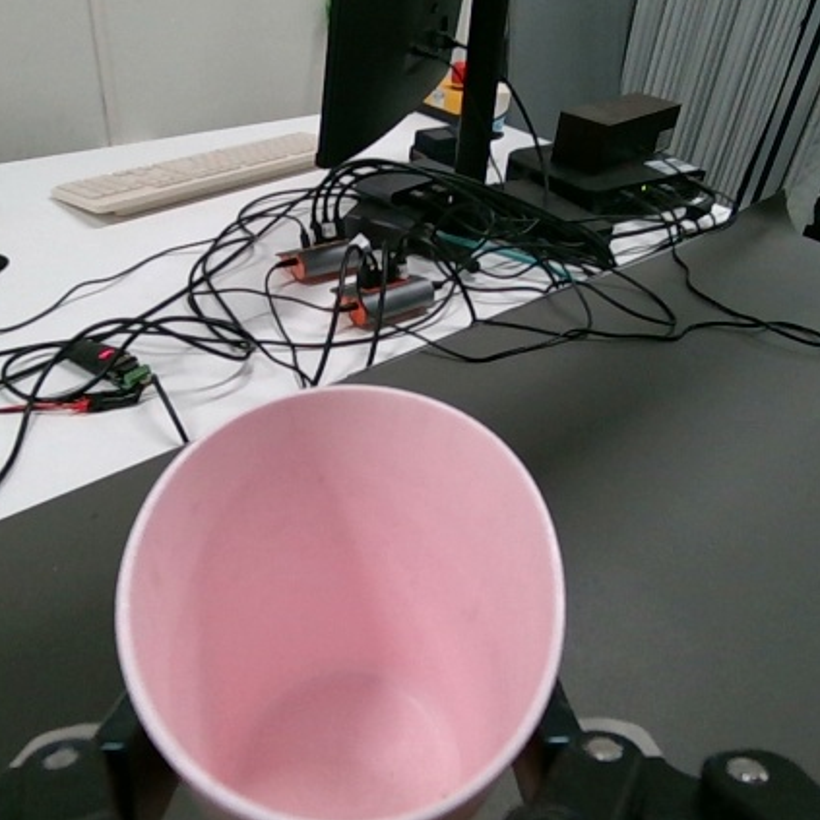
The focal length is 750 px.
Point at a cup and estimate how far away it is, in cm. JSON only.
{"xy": [346, 594], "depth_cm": 17.5}
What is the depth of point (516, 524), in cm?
13.3
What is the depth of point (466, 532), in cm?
14.8
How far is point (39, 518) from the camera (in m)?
0.522
